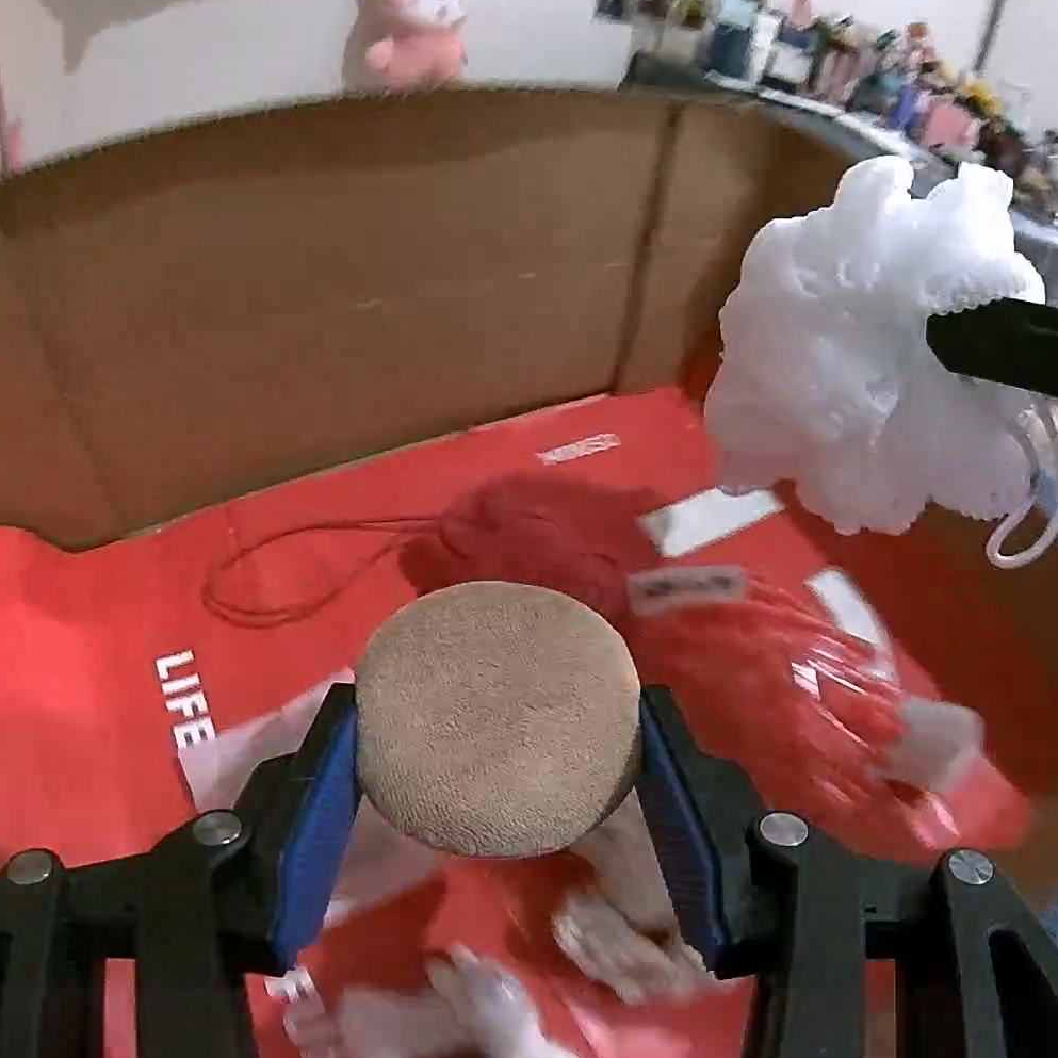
**Given that the cardboard box seen at [126, 337] won't move, must the round tan sponge puff go left or right to reach it? Format: JSON**
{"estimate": "left"}

**On screen, must the round tan sponge puff move down or up to reach the cardboard box seen at [126, 337]? Format: JSON**
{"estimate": "up"}

**If the robot picked up the round tan sponge puff and carried it to the cardboard box seen at [126, 337], would that object end up farther from the camera or closer to it than where it started? Format: JSON**
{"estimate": "farther"}

**Given a maximum jaw aperture of 0.07 meters, is the round tan sponge puff narrow enough to be grasped between the jaws? Format: JSON**
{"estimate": true}

